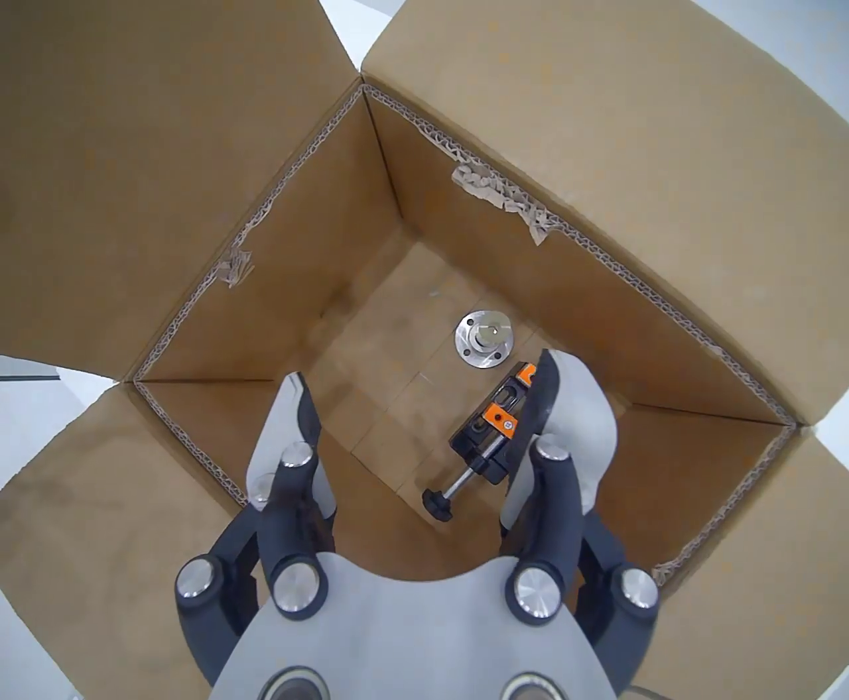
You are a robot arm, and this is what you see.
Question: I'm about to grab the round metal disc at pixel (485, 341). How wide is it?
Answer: 2.2 inches

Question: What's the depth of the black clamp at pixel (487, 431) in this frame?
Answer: 11.5 inches

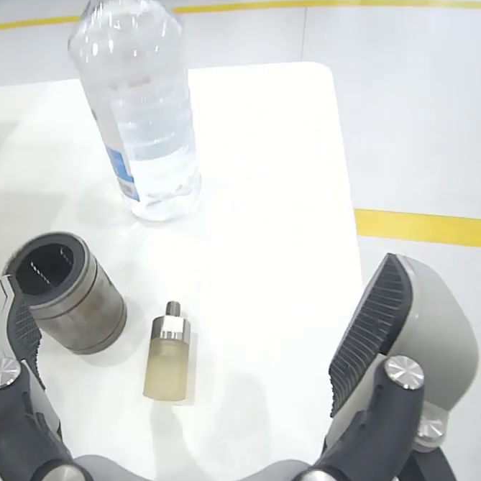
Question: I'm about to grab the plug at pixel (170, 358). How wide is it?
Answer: 1.0 inches

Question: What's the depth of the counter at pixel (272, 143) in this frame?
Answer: 13.0 inches

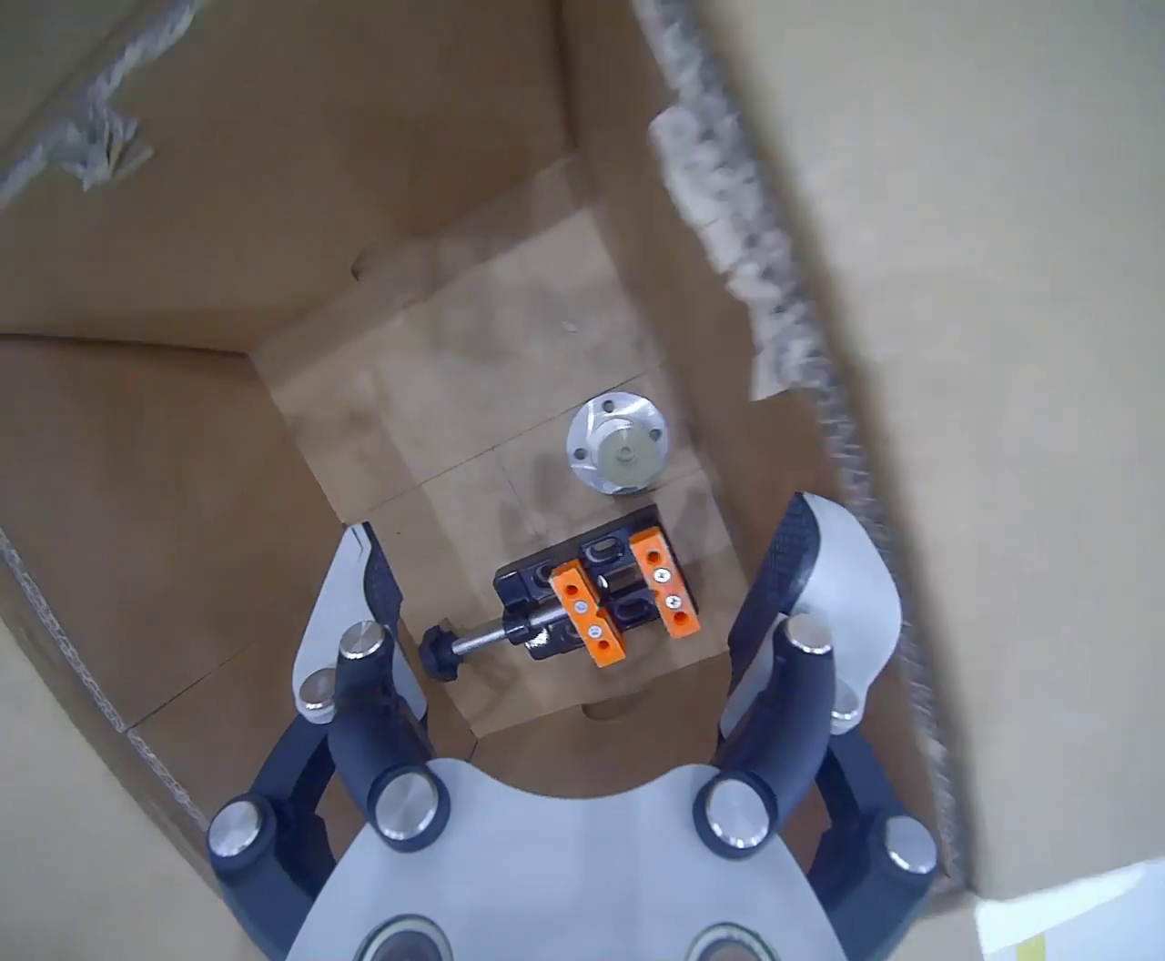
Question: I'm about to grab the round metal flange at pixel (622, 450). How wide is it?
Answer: 2.2 inches

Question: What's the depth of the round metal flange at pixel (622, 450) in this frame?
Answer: 9.5 inches

